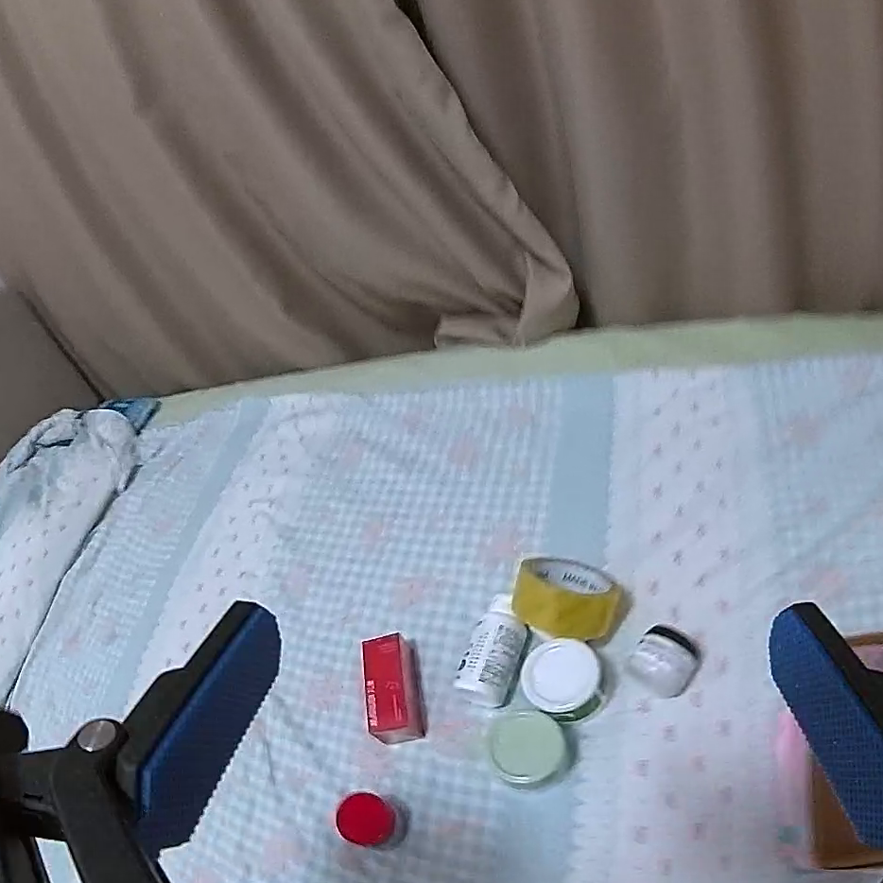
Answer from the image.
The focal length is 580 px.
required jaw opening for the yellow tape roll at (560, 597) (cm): 9.8
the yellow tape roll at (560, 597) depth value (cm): 49.4
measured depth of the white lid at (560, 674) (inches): 18.9
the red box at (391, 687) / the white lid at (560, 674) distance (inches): 6.6
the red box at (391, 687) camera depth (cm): 51.9
